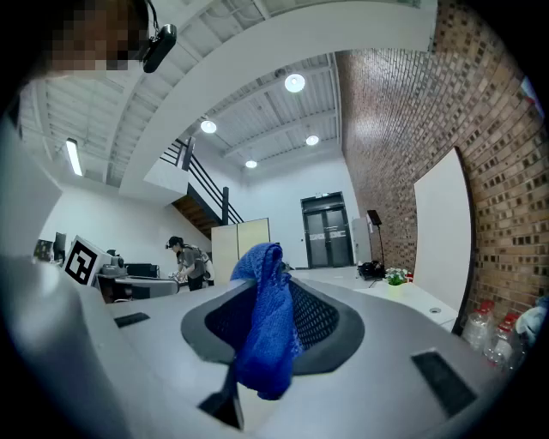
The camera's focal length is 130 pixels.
| the spot at pixel (x=202, y=211) distance from lens | 3.60 meters. |
| line length the spot at pixel (x=243, y=244) to the spot at pixel (x=202, y=211) | 1.76 meters. |
| greater camera distance (the spot at pixel (x=351, y=280), the spot at pixel (x=159, y=183)) | The spot at pixel (x=351, y=280). |
| Distance (the spot at pixel (x=170, y=182), the spot at pixel (x=351, y=280)) | 5.15 meters. |
| dist the spot at pixel (x=159, y=183) to the spot at pixel (x=304, y=256) | 5.58 meters. |
